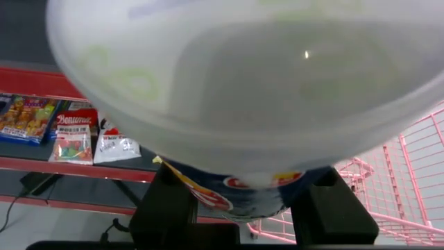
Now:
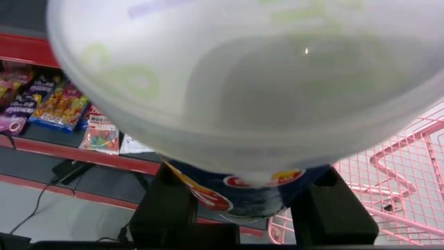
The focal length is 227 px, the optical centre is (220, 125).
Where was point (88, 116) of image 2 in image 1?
[55, 127]
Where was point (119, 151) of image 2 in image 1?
[93, 161]
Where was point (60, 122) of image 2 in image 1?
[25, 135]
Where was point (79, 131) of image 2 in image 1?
[47, 143]
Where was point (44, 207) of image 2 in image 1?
[14, 220]
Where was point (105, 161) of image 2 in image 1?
[77, 172]
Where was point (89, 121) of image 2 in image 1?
[58, 132]
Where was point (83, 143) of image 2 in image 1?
[53, 155]
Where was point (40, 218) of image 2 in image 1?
[12, 232]
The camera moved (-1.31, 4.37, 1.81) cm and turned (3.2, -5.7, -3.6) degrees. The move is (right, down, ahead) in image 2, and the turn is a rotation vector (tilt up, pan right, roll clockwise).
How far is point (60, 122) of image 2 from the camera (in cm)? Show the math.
Same point in image 1: (25, 135)
Lens distortion: small
With the camera's turn undone = (25, 135) rotated by (-3.2, 5.7, 3.6) degrees = (60, 136)
Disparity in y = 136 − 122 = 14 px
Pixels from centre = 136 − 125 = 11 px
Depth = (focal length × move down − pixels from centre × move ahead) ÷ disparity = (227 × 4.37 − 11 × 1.81) ÷ 14 = (991.99 − 19.91) ÷ 14 = 972.08 ÷ 14 = 69.4 cm
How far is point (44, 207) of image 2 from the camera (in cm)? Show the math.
Same point in image 1: (14, 220)
Lens distortion: small
With the camera's turn undone = (14, 220) rotated by (-3.2, 5.7, 3.6) degrees = (43, 215)
Disparity in y = 215 − 207 = 8 px, too small to triangulate
Estimated depth ≈ 107.5 cm
